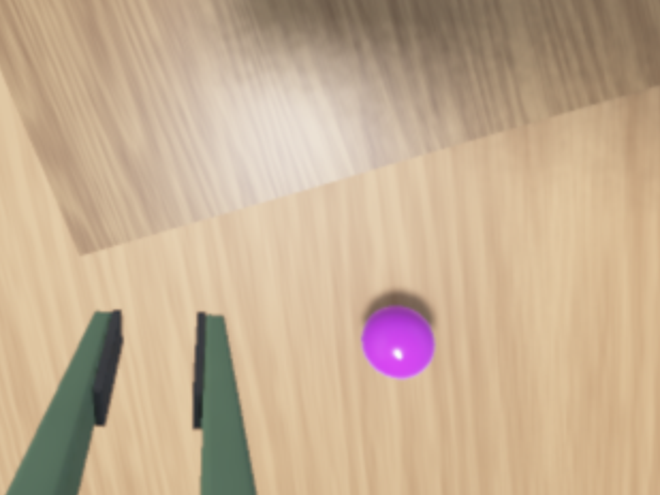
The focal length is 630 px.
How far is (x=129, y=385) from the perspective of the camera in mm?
379

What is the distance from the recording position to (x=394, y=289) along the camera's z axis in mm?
355

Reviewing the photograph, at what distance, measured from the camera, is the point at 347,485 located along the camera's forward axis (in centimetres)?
40.2

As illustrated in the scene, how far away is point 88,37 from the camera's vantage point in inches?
11.90

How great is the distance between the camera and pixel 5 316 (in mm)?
363

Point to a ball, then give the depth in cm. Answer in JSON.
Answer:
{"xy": [398, 342], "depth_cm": 32.7}

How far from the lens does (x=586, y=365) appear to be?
0.37 m

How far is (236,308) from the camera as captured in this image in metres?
0.36

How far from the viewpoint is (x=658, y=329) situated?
0.36 m
